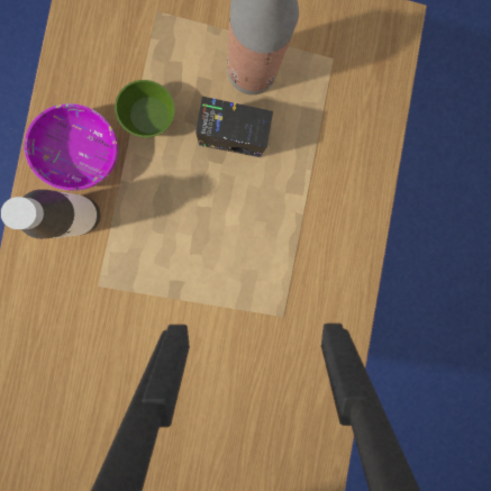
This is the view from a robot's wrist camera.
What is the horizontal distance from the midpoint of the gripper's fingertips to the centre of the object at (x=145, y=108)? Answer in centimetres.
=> ~21 cm
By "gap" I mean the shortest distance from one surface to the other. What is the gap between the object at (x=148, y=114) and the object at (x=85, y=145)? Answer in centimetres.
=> ~1 cm
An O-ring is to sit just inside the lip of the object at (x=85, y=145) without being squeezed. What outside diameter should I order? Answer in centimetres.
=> ~10 cm
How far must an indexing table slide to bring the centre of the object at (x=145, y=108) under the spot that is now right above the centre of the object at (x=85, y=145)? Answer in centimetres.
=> ~10 cm
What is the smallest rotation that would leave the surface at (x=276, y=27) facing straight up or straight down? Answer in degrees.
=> ~61 deg
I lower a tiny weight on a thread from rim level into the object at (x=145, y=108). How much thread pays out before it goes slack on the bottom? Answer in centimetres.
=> ~3 cm
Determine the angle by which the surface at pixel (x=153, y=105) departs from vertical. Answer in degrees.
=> ~89 deg
